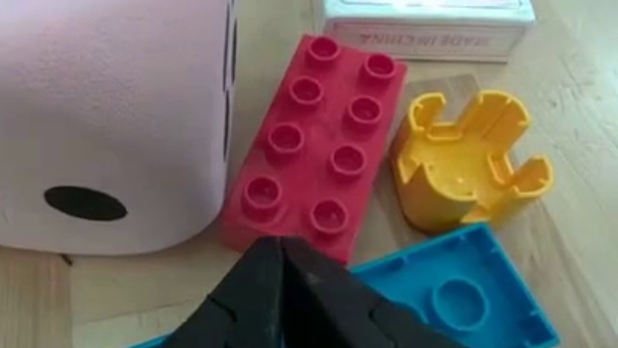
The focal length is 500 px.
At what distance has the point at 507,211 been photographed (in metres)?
0.136

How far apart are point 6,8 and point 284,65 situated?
0.358 ft

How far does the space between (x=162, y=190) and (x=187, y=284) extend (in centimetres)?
4.1

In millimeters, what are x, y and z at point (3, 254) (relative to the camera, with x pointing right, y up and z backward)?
(-82, -22, -124)

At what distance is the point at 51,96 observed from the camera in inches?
2.75

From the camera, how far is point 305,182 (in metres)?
0.125

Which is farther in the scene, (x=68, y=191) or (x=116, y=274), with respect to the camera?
(x=116, y=274)

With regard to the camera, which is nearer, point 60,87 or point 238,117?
point 60,87

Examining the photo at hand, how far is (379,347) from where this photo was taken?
62 millimetres

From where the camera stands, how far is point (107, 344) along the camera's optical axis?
0.384 ft

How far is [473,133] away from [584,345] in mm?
60

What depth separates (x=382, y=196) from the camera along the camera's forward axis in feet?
0.484

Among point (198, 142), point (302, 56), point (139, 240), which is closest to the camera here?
point (198, 142)

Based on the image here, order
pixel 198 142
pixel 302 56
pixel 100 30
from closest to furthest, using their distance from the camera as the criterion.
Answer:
pixel 100 30 < pixel 198 142 < pixel 302 56

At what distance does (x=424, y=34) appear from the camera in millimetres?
163

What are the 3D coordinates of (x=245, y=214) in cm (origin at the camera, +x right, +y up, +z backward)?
(-1.6, -1.0, -12.0)

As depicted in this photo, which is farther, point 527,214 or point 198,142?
point 527,214

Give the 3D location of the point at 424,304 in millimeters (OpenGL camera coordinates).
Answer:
(27, -31, -122)

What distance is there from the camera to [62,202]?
0.096 m

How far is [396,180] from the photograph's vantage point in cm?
14.3

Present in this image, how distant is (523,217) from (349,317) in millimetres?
98

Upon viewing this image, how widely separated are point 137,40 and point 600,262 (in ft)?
0.444

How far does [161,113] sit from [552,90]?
0.468ft
